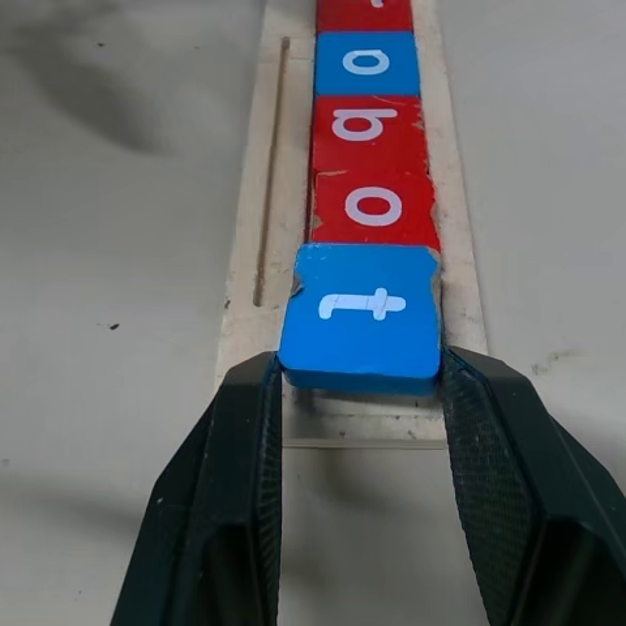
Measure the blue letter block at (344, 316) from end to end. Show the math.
Physical span ≈ 2.8 cm
Opposite edges: (286, 314), (439, 321)
Apparent span = √((439 - 286)² + (321 - 314)²) = 153 px
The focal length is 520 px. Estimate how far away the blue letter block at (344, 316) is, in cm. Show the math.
Distance = focal length × physical span / apparent span = 520 × 2.8 / 153 = 9.5 cm
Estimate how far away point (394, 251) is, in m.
0.102
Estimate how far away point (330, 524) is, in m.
0.098
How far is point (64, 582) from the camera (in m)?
0.096
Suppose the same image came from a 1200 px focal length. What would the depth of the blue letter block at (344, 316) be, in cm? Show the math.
Distance = focal length × physical span / apparent span = 1200 × 2.8 / 153 = 22.0 cm
